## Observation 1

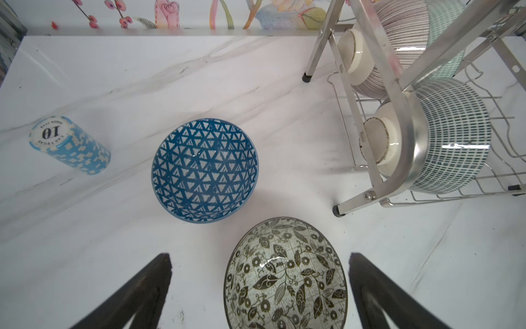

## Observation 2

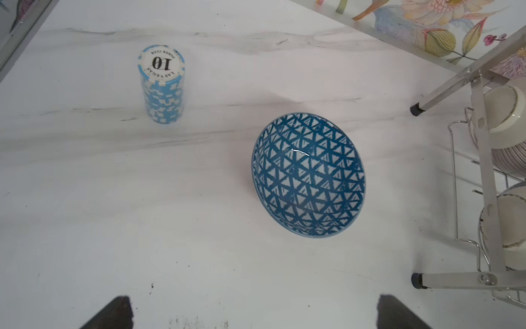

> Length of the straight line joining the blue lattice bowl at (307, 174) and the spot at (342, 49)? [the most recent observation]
21.4 centimetres
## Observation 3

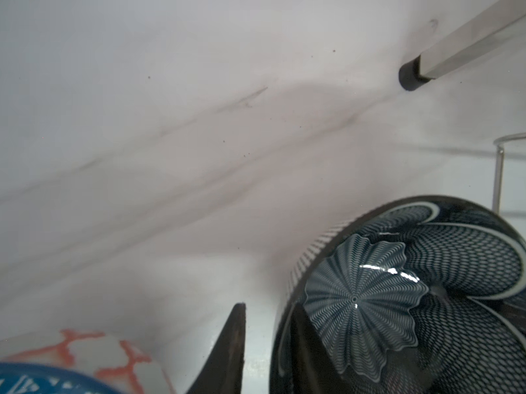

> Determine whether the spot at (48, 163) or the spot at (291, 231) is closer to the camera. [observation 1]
The spot at (291, 231)
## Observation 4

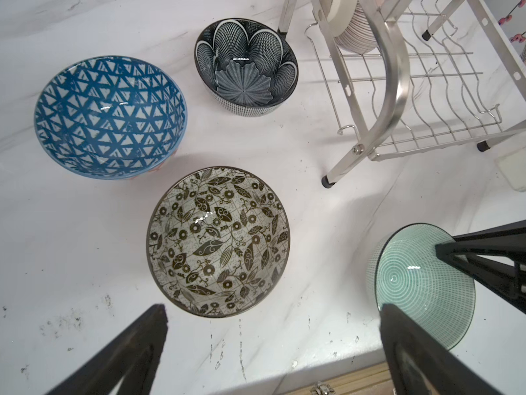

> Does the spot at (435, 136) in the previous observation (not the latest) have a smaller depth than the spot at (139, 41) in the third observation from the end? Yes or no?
Yes
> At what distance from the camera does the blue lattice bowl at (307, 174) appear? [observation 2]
29.4 centimetres
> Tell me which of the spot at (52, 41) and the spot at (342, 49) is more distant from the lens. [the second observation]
The spot at (342, 49)
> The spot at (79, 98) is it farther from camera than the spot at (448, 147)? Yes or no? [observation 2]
No
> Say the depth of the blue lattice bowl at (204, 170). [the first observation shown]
25.4 centimetres
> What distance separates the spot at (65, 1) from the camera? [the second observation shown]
29.0 centimetres
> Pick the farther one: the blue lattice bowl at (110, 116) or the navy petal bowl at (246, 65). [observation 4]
The navy petal bowl
